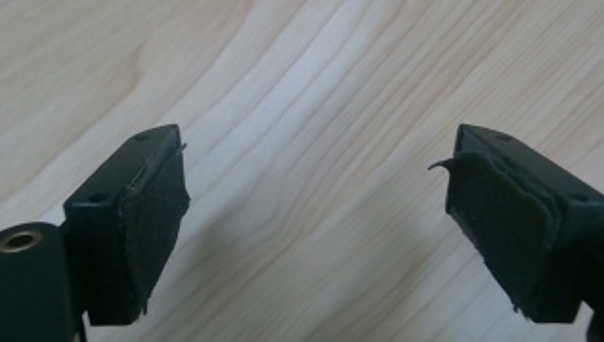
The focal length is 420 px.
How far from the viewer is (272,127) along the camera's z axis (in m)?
0.129

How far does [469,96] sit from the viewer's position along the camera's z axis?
0.450ft

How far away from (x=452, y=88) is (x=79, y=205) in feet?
0.382

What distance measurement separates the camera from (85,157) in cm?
12.2

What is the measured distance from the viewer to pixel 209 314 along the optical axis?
10.7 centimetres

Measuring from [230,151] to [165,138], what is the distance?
0.036m

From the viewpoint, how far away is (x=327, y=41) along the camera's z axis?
14.4 cm

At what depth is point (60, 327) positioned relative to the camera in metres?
0.052

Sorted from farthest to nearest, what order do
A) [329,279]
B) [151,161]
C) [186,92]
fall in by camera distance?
[186,92]
[329,279]
[151,161]

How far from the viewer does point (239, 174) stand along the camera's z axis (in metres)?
0.123

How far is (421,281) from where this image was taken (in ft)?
0.371

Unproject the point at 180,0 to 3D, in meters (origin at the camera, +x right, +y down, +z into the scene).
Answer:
(-0.044, -0.062, 0.148)

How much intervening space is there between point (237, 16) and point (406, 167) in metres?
0.079

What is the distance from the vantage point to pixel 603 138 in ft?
0.436

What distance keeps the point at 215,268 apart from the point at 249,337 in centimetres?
2.0

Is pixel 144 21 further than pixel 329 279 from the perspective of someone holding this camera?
Yes

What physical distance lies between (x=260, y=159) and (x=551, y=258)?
0.258 ft

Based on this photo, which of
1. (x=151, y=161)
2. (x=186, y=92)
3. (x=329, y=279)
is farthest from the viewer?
(x=186, y=92)

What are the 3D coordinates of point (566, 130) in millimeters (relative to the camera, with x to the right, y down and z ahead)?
(84, -13, 133)

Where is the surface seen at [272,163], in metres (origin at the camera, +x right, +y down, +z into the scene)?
(-0.009, -0.002, 0.124)

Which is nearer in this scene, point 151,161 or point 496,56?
point 151,161

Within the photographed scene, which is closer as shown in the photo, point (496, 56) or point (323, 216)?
point (323, 216)

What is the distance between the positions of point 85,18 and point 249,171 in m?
0.085
